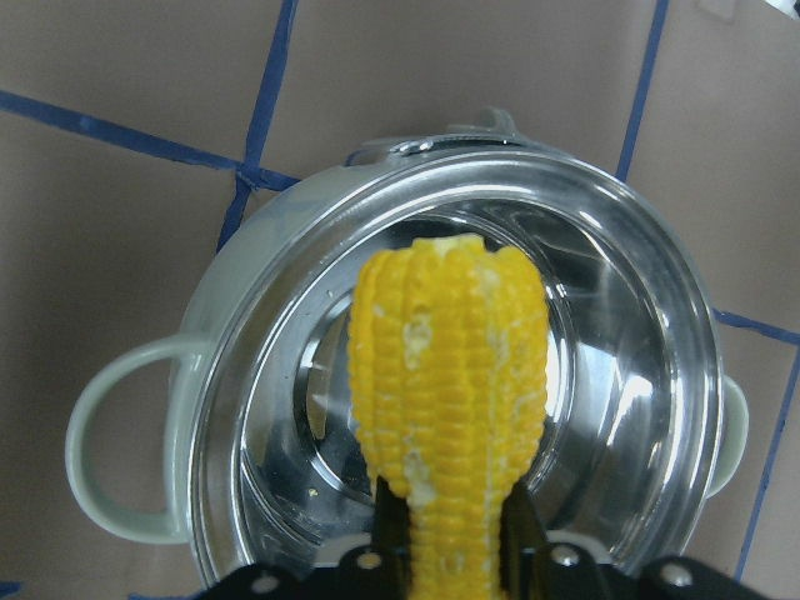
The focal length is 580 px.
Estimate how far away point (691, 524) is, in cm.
28.1
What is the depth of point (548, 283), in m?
0.31
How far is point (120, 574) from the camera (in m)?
0.32
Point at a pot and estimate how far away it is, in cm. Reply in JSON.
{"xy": [613, 499], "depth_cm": 30.2}
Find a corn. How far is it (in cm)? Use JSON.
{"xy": [448, 344], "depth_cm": 13.4}
